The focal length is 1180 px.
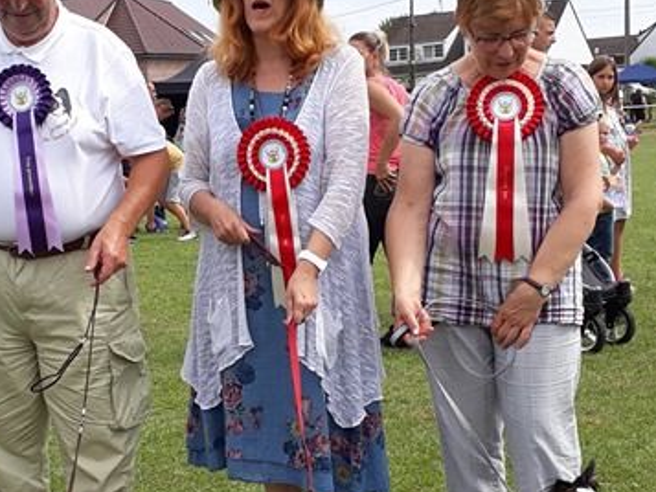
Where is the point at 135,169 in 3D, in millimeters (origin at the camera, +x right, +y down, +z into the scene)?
(-566, -223, 3453)

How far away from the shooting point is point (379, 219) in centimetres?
718

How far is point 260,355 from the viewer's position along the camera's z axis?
3405 mm

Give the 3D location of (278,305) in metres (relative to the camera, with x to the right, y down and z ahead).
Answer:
(-0.14, 0.17, 3.38)

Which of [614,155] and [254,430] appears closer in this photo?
[254,430]

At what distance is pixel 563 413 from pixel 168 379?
3.76 meters

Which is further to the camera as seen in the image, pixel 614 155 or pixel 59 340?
pixel 614 155

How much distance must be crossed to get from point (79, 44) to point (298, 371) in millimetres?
1122

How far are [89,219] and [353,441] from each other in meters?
1.01

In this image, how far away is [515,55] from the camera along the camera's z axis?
3275mm

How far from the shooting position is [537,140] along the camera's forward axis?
3334 mm

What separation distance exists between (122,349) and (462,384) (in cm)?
102

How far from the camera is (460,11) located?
3.28m

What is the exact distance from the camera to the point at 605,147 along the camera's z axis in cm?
729

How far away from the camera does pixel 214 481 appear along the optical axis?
4.93 m

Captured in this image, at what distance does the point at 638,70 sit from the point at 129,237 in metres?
53.7

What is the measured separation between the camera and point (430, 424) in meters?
5.80

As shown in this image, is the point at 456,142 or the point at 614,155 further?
the point at 614,155

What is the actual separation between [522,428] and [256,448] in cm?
78

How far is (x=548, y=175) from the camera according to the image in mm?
3364

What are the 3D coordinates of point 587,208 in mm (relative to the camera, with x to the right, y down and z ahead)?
(700, -98, 3333)
